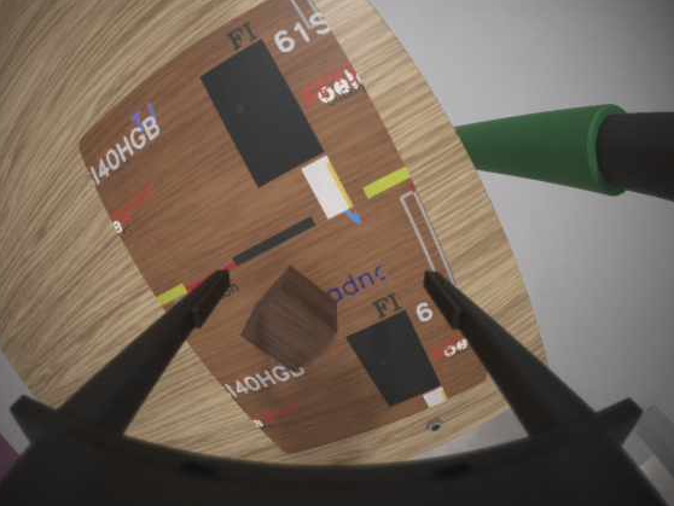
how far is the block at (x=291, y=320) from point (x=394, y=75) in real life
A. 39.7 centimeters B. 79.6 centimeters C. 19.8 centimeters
C.
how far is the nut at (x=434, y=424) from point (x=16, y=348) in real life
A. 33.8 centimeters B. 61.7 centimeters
B.
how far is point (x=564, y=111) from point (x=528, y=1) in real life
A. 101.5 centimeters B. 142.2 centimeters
A.
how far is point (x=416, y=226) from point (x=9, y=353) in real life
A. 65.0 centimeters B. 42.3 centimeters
A.
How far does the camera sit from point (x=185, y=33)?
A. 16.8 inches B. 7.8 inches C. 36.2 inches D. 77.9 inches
B.
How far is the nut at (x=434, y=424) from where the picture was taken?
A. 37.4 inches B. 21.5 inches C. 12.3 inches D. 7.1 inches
C.
